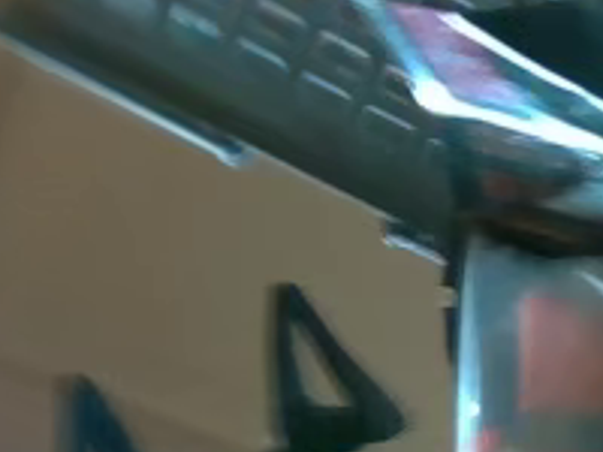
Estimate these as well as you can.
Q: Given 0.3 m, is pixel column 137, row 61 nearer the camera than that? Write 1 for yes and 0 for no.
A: 0
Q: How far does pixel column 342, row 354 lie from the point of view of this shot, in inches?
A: 16.8 in
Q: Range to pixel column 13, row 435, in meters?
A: 1.021 m
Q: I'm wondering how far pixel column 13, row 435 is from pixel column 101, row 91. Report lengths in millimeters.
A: 589 mm
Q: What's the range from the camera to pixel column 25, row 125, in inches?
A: 38.0 in
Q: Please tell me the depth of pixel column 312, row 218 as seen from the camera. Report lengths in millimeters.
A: 957 mm
